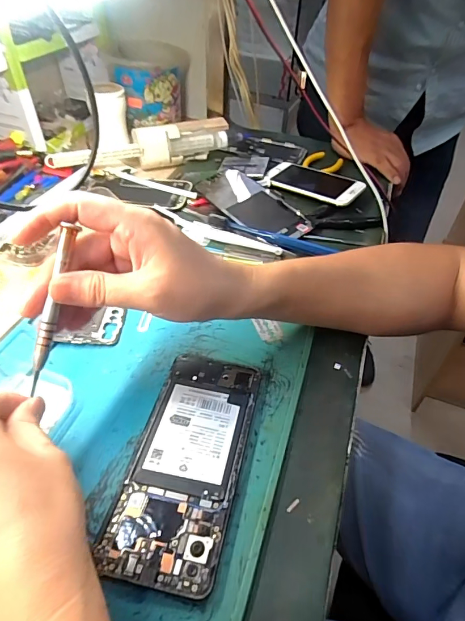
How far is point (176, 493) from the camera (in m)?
0.269
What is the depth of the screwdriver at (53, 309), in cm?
24.8
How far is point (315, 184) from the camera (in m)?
0.548
